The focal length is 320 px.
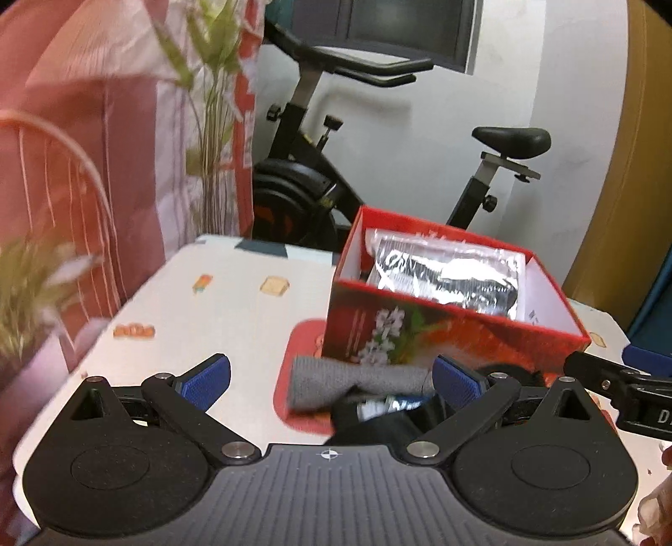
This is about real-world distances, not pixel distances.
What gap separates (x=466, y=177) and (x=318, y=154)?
0.594 meters

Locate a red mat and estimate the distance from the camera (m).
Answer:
[303, 336], 0.403 m

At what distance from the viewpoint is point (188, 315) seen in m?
0.402

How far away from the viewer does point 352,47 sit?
37.84 inches

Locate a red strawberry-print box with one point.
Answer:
[454, 332]

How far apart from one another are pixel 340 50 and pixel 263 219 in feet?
2.280

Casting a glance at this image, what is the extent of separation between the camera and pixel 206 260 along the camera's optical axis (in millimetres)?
524

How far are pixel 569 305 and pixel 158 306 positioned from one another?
1.847ft

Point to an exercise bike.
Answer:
(336, 168)

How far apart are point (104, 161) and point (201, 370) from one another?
0.345 m

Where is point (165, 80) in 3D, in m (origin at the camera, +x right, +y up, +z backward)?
(-0.246, 0.298, -0.346)

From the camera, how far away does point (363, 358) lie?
33.1 centimetres

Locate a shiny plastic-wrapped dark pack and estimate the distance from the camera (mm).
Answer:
(445,273), 434 mm

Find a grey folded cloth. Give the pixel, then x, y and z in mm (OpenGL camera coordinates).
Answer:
[336,382], at (5, -94, -283)

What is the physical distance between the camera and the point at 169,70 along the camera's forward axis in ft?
1.128

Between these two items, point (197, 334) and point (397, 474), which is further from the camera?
point (197, 334)

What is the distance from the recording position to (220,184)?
62.9cm

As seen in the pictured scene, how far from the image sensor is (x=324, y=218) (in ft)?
3.077

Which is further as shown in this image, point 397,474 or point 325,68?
point 325,68

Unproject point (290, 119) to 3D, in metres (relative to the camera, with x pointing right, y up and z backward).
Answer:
(-0.118, 0.464, -0.810)

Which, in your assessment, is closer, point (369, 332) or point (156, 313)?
point (369, 332)

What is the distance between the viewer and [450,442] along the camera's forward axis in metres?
0.060

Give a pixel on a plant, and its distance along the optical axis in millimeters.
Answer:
(210, 84), 470 millimeters
